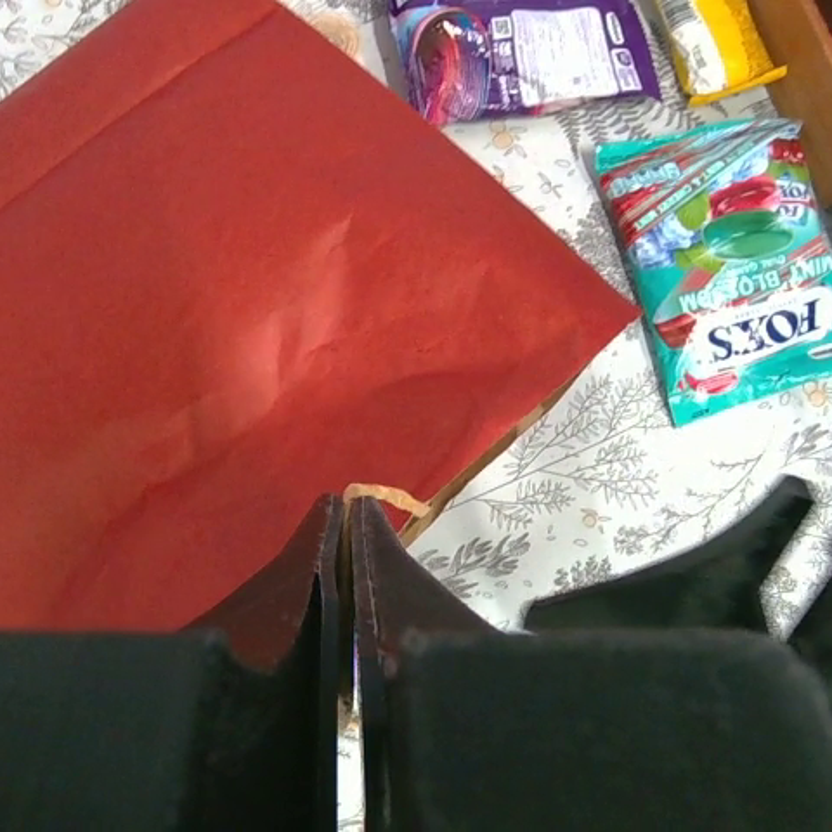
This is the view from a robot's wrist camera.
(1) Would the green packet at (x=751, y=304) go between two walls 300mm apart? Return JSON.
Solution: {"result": true}
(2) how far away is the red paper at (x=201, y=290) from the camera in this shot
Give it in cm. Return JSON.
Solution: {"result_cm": 25.9}
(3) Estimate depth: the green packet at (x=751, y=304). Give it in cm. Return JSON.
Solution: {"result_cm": 40.0}
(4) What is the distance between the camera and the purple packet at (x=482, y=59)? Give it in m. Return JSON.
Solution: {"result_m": 0.409}
